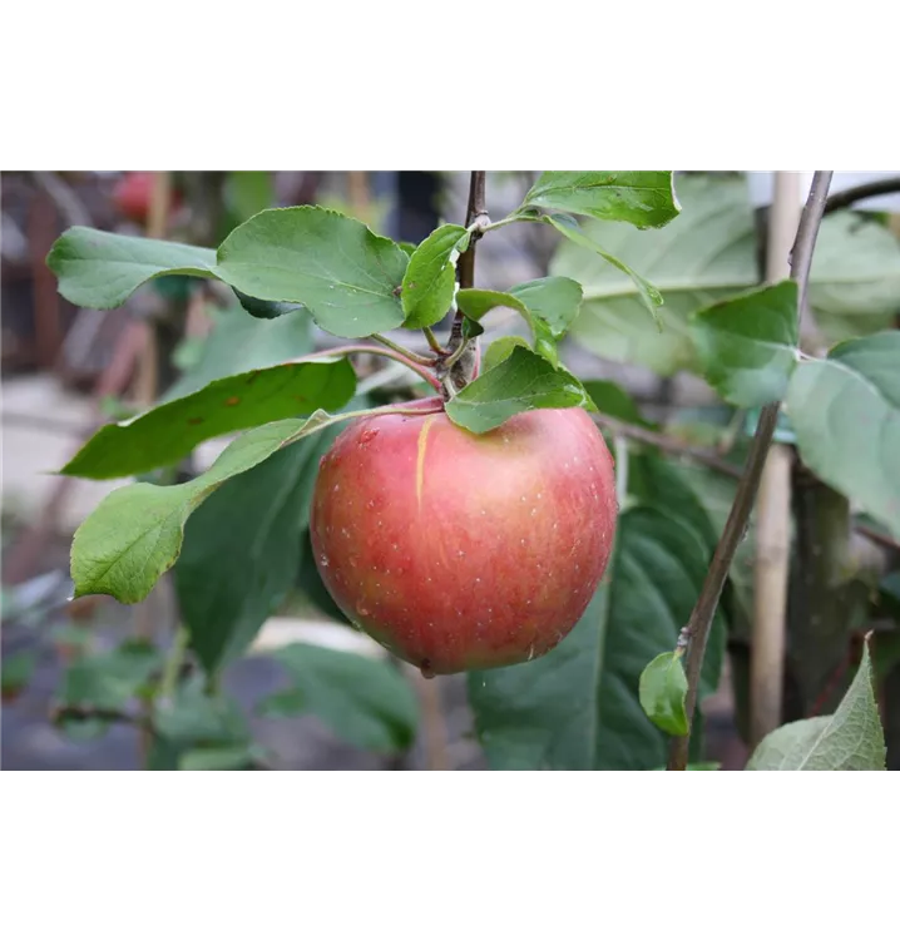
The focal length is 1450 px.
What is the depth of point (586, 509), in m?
0.354
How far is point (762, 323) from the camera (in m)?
0.326
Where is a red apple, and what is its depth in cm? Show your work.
Pixel: (466, 533)
Opposite edges: (313, 548), (614, 520)
Size in pixels = sqrt((614 - 313)^2 + (548 - 520)^2) = 302 px
Real size ≈ 7.3 cm
Depth = focal length * real size / size in pixels = 1450 * 7.3 / 302 = 35.0 cm
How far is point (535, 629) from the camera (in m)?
0.357
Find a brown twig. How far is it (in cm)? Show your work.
Pixel: (743, 490)
Opposite edges: (673, 771), (829, 169)
Size in pixels = sqrt((829 - 673)^2 + (771 - 169)^2) = 622 px
Real size ≈ 15.7 cm
Depth = focal length * real size / size in pixels = 1450 * 15.7 / 622 = 36.6 cm
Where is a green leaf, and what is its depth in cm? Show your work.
Pixel: (214, 416)
Opposite edges: (62, 471), (352, 369)
Size in pixels = sqrt((352 - 62)^2 + (471 - 369)^2) = 307 px
Real size ≈ 8.6 cm
Depth = focal length * real size / size in pixels = 1450 * 8.6 / 307 = 40.6 cm
